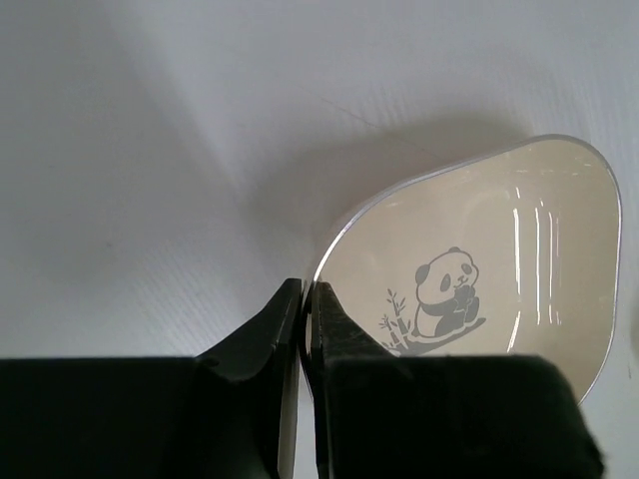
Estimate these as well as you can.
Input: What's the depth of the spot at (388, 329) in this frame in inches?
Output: 7 inches
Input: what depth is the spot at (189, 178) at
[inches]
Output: 6 inches
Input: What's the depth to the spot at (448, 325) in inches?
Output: 7 inches
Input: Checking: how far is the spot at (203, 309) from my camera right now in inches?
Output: 7 inches
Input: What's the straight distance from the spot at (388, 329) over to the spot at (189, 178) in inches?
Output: 4 inches
